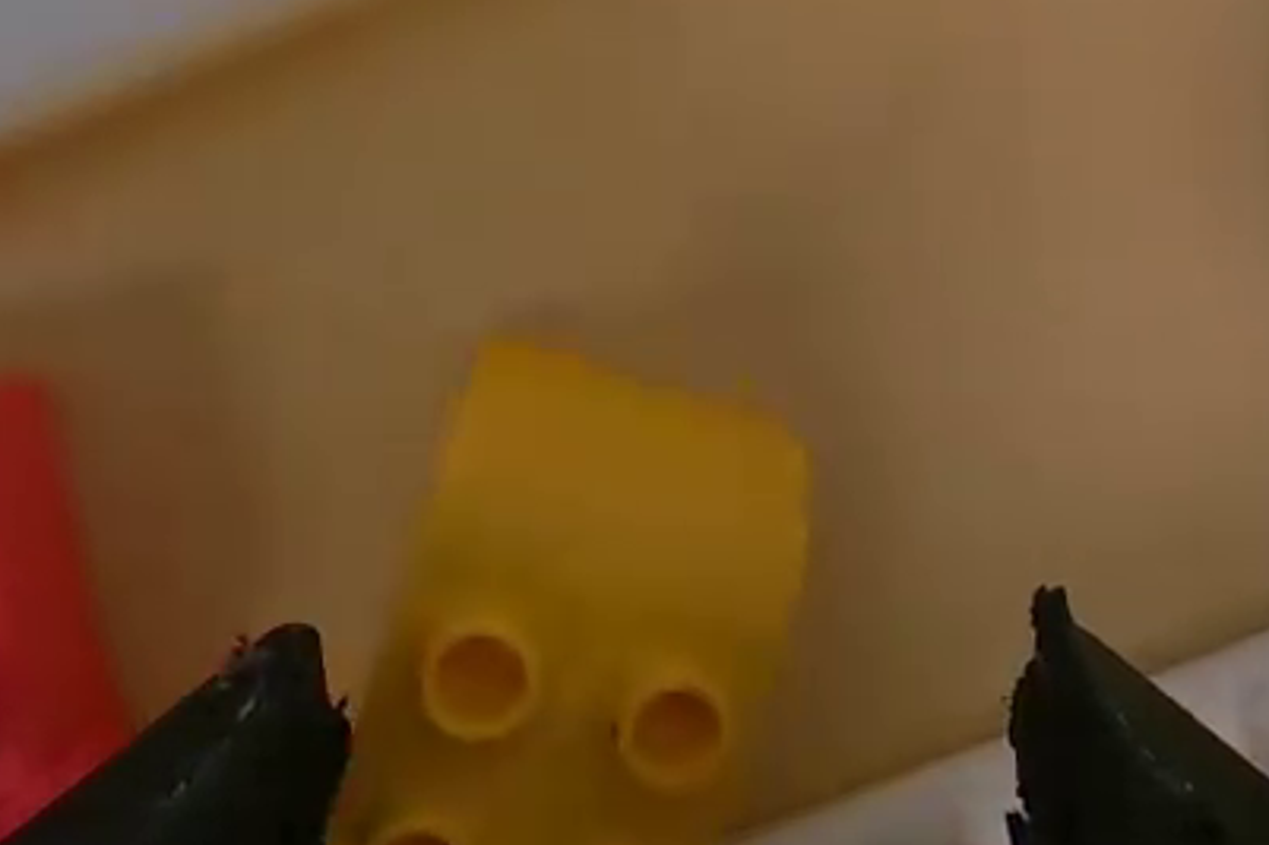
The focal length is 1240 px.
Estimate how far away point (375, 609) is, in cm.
12.1
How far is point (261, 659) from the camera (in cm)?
8.3
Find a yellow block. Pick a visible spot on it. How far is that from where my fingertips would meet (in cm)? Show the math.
Where the fingertips would meet: pixel (669, 700), depth ~ 9.5 cm
Yellow block: pixel (574, 561), depth ~ 9.9 cm
Forward = object depth - fingertip depth = 9.9 - 9.5 = 0.4 cm
Right of the fingertips ~ -0.8 cm
Down from the fingertips ~ -1.0 cm
Total distance = sqrt(forward**2 + right**2 + down**2) = sqrt(0.4**2 + (-0.8)**2 + (-1.0)**2) = 1.3 cm
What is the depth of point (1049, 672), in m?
0.088
